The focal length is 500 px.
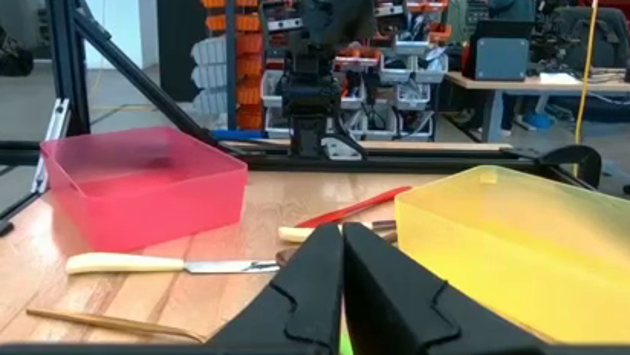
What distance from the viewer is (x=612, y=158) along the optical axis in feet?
11.140

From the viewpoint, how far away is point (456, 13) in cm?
237.2

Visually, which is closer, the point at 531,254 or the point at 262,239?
the point at 531,254

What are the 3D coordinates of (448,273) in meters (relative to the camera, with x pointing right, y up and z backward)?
(0.123, -0.088, -0.468)

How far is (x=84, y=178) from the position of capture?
26.71 inches

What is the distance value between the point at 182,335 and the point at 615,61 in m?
3.147

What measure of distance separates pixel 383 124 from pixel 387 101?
0.382 ft

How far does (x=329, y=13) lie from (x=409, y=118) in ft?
6.432

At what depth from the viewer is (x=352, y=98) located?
241.4 cm

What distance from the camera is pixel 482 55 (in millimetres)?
2247

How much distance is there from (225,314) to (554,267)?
0.264 m

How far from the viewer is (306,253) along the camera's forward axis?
88 millimetres

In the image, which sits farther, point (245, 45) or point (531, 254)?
point (245, 45)

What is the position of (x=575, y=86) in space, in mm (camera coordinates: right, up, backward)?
(1149, 404, -2226)

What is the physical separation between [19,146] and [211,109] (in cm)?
216.2

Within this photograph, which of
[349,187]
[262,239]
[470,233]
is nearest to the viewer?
[470,233]

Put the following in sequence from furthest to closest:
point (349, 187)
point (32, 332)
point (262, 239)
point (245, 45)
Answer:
point (245, 45)
point (349, 187)
point (262, 239)
point (32, 332)

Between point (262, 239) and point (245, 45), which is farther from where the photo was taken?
point (245, 45)

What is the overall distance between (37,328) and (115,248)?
0.123 metres

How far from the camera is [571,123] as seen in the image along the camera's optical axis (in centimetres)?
365.1

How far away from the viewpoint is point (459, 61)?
7.897 ft

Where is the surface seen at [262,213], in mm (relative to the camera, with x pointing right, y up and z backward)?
(-66, -44, -616)

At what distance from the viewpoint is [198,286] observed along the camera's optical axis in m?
0.453
